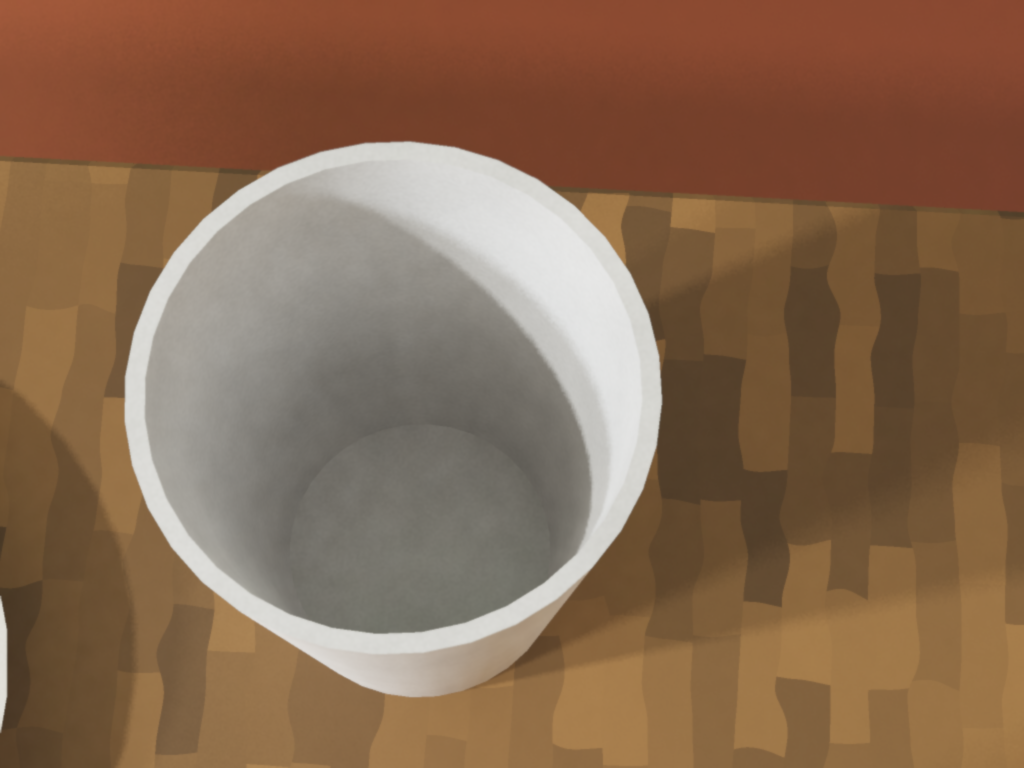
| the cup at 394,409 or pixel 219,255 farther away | The cup at 394,409 |
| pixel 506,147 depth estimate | 1187 mm |
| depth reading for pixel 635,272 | 466 mm |
